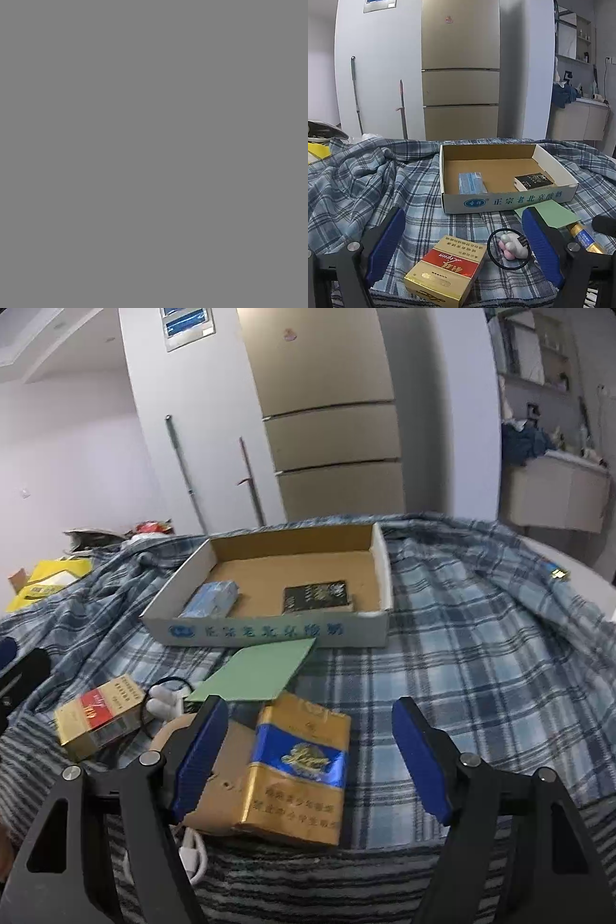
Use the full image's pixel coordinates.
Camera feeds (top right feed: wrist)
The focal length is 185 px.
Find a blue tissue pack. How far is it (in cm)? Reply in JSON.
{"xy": [472, 183], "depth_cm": 30.4}
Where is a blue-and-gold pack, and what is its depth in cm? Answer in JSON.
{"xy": [585, 237], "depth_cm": 17.0}
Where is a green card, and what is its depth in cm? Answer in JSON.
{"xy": [552, 212], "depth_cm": 23.4}
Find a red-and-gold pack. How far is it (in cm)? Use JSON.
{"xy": [446, 272], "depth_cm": 14.9}
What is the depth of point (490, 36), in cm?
101.4
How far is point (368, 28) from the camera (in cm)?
121.0
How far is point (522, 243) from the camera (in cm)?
19.6
